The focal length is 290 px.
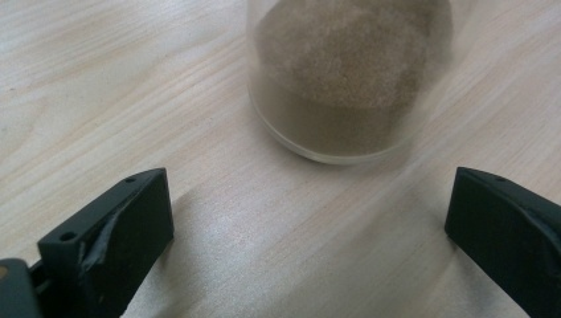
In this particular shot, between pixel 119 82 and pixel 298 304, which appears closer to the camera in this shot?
pixel 298 304

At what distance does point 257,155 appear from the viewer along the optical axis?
13.6 centimetres

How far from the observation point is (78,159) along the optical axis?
134mm

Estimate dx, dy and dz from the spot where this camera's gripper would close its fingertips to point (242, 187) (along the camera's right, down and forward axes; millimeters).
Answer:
(-27, 5, 17)

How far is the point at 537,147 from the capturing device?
0.450 ft

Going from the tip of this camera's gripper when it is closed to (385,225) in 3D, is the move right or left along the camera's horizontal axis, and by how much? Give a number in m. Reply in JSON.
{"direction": "right", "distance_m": 0.036}

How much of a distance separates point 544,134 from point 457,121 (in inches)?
1.63

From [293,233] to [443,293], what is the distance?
64mm

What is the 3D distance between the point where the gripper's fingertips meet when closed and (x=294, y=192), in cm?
1.7

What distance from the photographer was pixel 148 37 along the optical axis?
6.56 inches

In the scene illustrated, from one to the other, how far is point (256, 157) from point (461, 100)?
111 mm

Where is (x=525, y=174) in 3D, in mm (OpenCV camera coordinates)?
(114, 7, 133)

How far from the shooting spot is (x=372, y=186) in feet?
0.43

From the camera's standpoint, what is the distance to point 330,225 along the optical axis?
0.12 metres

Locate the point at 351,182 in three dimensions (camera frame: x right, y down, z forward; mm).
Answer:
(32, 10, 131)

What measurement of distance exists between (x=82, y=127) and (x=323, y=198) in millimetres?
123

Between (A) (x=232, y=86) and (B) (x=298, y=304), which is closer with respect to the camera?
(B) (x=298, y=304)

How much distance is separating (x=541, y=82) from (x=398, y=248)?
0.407ft

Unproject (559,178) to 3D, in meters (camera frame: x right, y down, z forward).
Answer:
(0.128, 0.009, 0.131)

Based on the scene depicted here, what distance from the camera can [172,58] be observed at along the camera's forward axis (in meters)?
0.16

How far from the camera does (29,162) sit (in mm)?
136

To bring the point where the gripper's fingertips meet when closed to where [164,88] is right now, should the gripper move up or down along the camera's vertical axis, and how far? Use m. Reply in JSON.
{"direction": "up", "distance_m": 0.045}

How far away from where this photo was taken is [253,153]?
0.14m

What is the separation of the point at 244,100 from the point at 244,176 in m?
0.04
